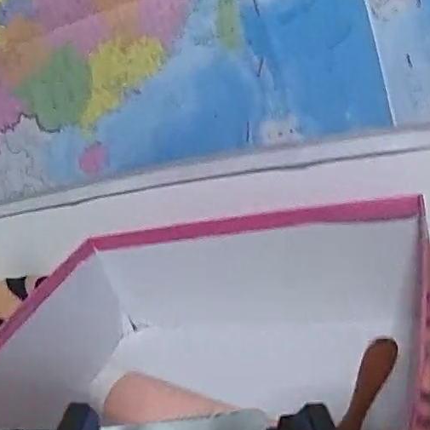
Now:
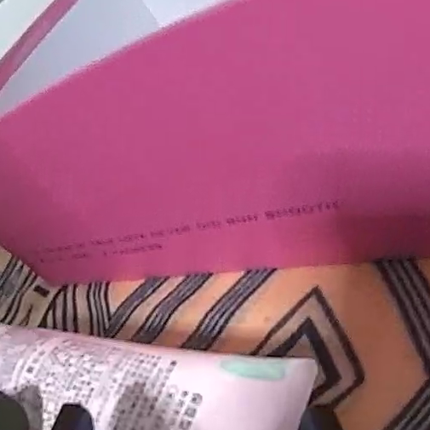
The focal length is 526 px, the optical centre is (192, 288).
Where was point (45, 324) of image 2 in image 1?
out of view
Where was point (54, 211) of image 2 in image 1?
out of view
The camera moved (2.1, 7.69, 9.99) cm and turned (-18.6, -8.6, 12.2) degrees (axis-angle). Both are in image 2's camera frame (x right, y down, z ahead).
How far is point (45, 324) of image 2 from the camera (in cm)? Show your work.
In image 1: out of view, so can't triangulate
Depth by eye ≈ 27.6 cm
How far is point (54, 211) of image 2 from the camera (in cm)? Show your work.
In image 1: out of view, so can't triangulate
Depth by eye ≈ 22.2 cm
